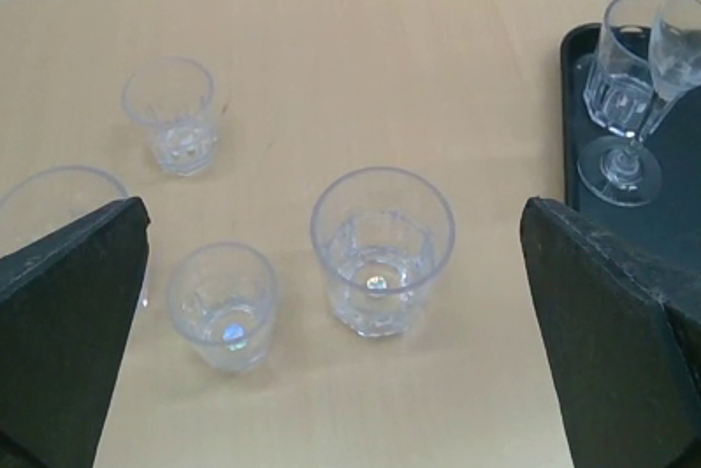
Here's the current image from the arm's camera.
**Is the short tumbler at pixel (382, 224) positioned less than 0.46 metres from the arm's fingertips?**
Yes

